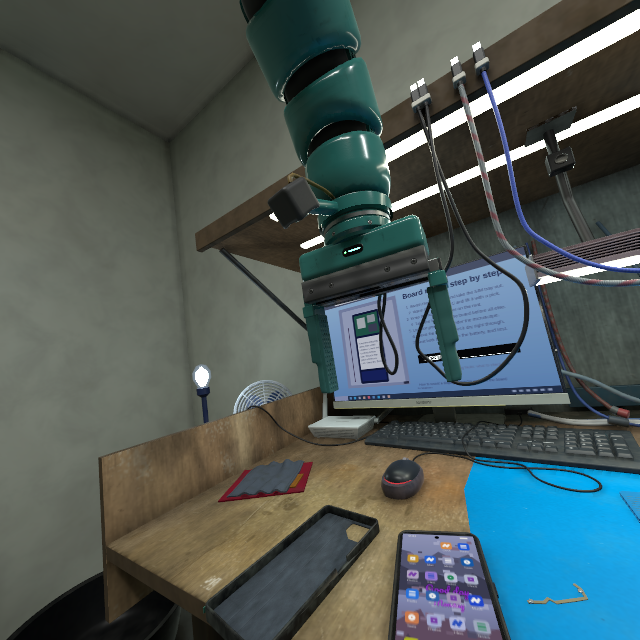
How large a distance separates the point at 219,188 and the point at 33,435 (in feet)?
4.428

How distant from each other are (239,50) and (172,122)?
60.3 centimetres

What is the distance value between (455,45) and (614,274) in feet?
2.736

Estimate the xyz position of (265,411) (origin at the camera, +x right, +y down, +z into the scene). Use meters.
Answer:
(-0.135, 0.226, 0.679)

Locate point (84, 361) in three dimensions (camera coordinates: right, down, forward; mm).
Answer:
(-1037, 183, 1207)

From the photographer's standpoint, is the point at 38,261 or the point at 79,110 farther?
the point at 79,110

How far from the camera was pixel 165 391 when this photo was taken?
1.462 m

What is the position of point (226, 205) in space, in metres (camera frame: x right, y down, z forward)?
(-0.496, -0.607, 1.455)

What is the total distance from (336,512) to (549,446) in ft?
1.162

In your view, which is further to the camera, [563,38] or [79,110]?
[79,110]

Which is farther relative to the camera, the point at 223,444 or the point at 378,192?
the point at 223,444

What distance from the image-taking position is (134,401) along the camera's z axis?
1334mm

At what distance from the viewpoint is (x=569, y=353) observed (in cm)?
65.1

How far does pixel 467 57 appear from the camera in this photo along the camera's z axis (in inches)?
33.16

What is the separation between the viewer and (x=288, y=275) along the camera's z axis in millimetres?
1208

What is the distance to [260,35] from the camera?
0.217 m

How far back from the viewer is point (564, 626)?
0.196 m

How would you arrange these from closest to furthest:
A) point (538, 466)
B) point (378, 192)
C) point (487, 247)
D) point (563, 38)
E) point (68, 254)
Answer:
point (378, 192) < point (563, 38) < point (538, 466) < point (487, 247) < point (68, 254)

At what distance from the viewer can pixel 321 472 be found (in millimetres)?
525

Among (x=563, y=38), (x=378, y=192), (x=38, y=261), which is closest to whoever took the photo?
(x=378, y=192)

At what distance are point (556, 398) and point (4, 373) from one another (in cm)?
167.2

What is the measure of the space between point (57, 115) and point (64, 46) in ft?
0.923

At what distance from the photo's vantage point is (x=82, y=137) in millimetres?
1380
